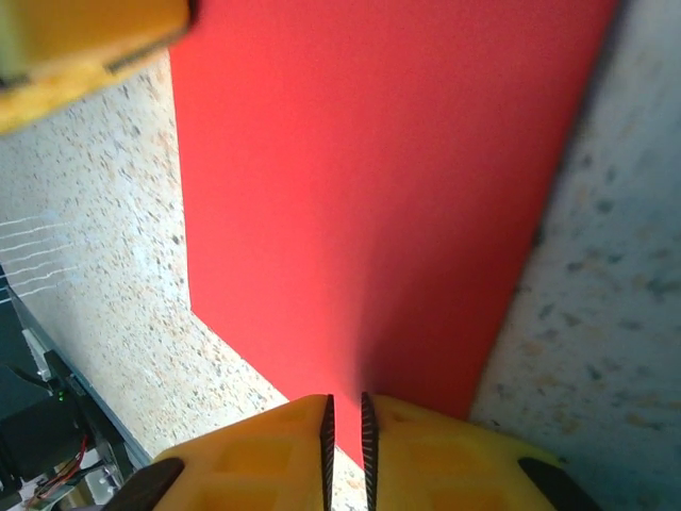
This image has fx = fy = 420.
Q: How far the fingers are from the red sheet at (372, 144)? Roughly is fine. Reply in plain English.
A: The red sheet at (372, 144) is located 6 centimeters from the end effector's fingertips.
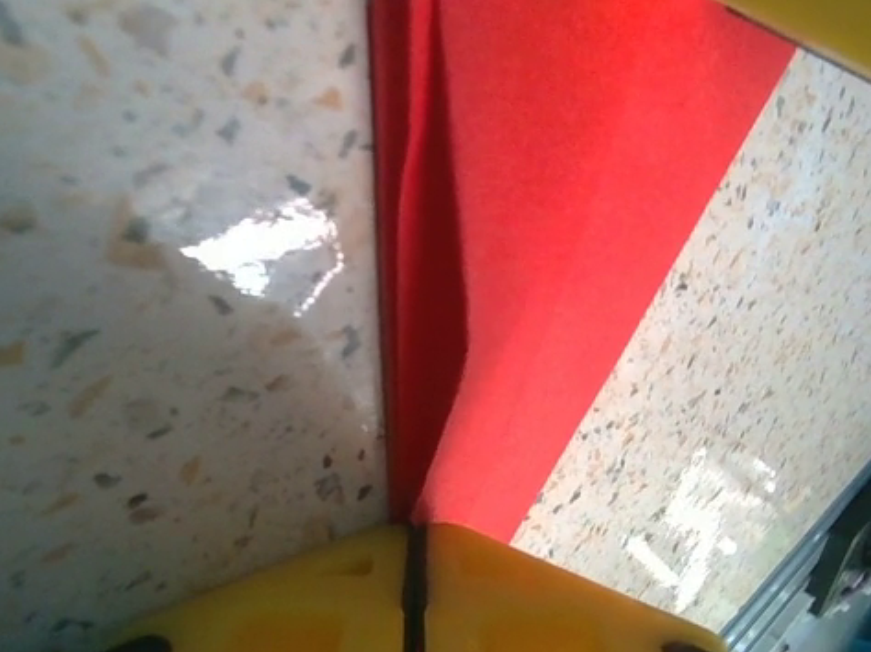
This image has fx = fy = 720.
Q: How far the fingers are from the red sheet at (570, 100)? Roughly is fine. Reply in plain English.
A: The red sheet at (570, 100) is located 6 centimeters from the end effector's fingertips.
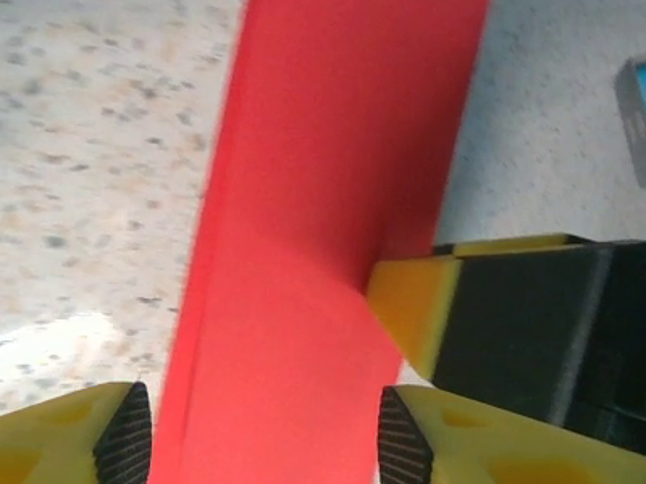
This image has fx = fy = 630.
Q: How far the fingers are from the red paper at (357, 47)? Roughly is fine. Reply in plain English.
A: The red paper at (357, 47) is located 13 centimeters from the end effector's fingertips.
